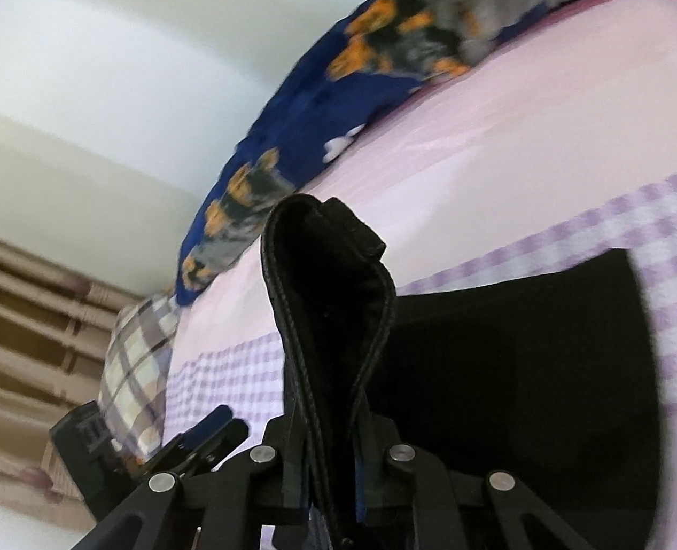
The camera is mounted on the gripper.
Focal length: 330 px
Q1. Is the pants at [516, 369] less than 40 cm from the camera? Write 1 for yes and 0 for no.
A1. 1

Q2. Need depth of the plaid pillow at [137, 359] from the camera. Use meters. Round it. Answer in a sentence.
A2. Relative to the camera, the plaid pillow at [137, 359] sits at a depth of 0.79 m.

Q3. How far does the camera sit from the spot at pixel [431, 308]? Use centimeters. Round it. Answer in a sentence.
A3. The spot at pixel [431, 308] has a depth from the camera of 24 cm.

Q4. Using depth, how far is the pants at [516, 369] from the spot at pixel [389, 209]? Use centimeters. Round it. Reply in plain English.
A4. Straight-line distance, the pants at [516, 369] to the spot at pixel [389, 209]: 21 cm.

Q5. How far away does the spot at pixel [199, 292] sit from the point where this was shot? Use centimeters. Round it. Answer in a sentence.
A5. Along the camera's viewing axis, the spot at pixel [199, 292] is 73 cm out.

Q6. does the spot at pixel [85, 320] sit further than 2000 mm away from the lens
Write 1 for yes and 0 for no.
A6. 0

